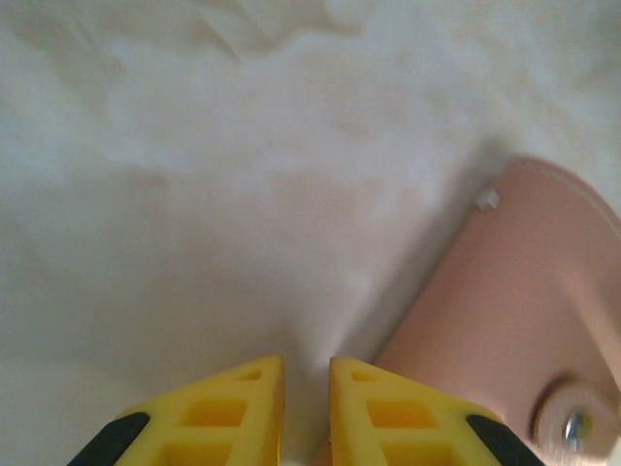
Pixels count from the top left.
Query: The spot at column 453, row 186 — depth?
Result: 114 mm.
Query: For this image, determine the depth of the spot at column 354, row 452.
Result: 56 mm.
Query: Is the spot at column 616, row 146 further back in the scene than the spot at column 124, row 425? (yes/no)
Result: Yes.
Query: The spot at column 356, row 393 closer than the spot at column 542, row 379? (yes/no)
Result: Yes.
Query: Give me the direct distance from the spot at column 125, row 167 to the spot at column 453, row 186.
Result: 89 mm.
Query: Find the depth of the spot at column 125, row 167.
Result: 85 mm.
